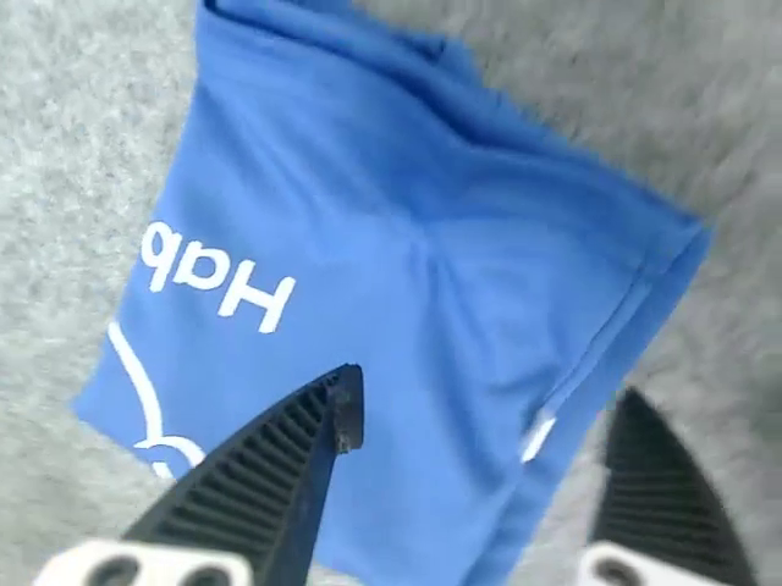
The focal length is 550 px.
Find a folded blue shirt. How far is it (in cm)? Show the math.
Location: (403, 245)
Edge pixels: (166, 179), (593, 419)
Size in pixels = √((593 − 166)² + (419 − 179)²) = 490 px
True size ≈ 16.1 cm
Depth = focal length × true size / size in pixels = 550 × 16.1 / 490 = 18.1 cm
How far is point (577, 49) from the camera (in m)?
0.155
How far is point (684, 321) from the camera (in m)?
0.173
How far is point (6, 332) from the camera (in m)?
0.202
